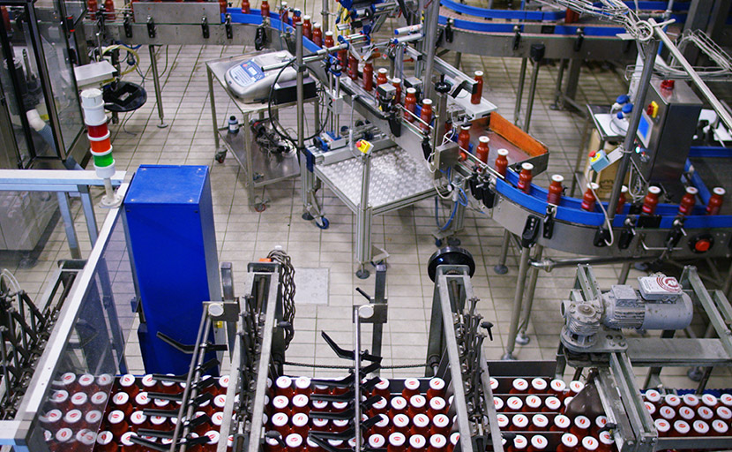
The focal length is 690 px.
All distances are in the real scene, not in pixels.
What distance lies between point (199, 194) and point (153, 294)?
58 cm

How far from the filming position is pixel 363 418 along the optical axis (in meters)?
2.88

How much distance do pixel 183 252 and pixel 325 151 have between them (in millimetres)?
2630

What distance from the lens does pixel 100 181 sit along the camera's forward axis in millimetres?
3115

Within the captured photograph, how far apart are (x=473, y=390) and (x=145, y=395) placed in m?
1.40

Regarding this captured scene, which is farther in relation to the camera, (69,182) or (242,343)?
(69,182)

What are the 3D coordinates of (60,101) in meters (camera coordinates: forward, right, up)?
(6.25, -2.77, 1.12)

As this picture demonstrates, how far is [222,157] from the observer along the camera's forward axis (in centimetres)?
681

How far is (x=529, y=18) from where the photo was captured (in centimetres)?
676

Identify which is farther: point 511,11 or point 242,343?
point 511,11

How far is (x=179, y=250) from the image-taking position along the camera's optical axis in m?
3.24

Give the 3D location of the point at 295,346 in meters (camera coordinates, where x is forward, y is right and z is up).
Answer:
(4.84, -0.50, -0.84)

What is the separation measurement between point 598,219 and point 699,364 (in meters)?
1.18

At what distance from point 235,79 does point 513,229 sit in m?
2.93

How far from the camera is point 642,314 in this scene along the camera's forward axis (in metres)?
3.10

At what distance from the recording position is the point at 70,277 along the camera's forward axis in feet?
10.6

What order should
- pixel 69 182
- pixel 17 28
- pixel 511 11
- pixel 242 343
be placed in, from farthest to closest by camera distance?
pixel 511 11 > pixel 17 28 > pixel 69 182 > pixel 242 343

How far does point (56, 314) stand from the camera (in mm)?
3236

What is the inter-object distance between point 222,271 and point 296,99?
10.8ft

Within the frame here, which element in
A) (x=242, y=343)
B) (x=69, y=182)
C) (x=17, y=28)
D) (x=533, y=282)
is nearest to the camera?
(x=242, y=343)

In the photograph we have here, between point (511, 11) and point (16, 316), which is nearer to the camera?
point (16, 316)

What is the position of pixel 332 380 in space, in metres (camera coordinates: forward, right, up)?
(3.04, -0.15, -0.68)

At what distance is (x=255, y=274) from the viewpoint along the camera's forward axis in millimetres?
3039
